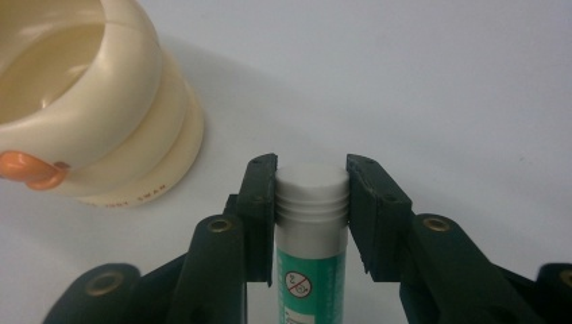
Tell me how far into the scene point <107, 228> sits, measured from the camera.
Roughly 19 centimetres from the viewpoint.
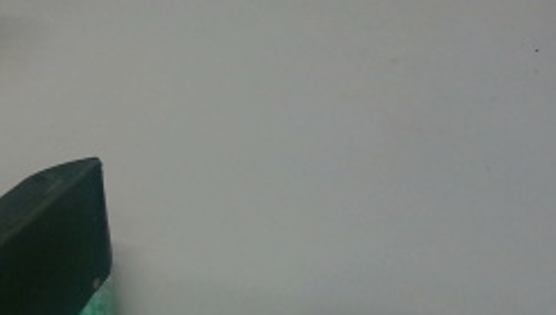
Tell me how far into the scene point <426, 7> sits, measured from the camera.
Roughly 37 centimetres from the viewpoint.
